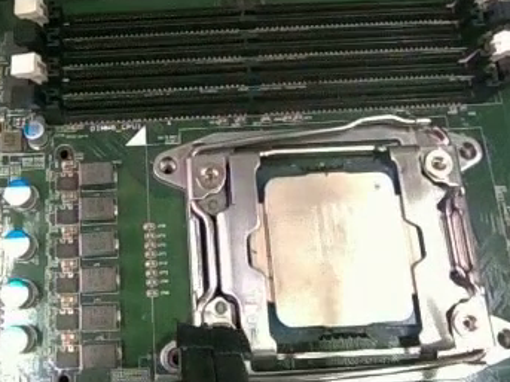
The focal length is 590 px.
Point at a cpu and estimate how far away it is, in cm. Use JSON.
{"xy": [332, 245], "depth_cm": 17.1}
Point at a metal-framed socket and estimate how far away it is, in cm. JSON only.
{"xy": [208, 211], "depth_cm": 17.9}
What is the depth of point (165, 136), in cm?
19.0
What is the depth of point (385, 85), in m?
0.193
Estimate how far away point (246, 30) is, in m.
0.201
